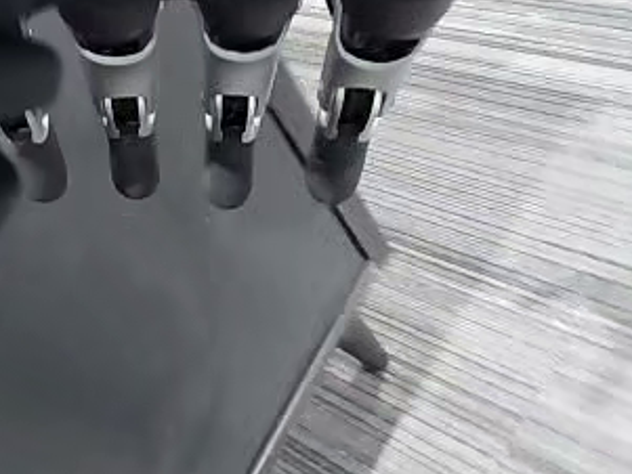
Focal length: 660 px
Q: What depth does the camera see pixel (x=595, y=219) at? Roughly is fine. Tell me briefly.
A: Measured from the camera, pixel (x=595, y=219) is 686 millimetres away.
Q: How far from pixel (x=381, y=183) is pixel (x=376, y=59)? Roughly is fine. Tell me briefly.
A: Taking depth into account, pixel (x=376, y=59) and pixel (x=381, y=183) are 626 millimetres apart.
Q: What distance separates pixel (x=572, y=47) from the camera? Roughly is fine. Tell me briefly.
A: Seen from the camera, pixel (x=572, y=47) lies at a depth of 788 millimetres.
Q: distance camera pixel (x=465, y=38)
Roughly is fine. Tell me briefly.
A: Measured from the camera, pixel (x=465, y=38) is 824 millimetres away.
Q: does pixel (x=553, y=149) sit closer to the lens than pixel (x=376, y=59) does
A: no
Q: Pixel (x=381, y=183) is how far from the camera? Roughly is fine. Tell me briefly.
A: In this image, the depth of pixel (x=381, y=183) is roughly 756 millimetres.
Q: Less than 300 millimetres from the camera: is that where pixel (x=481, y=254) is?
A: no
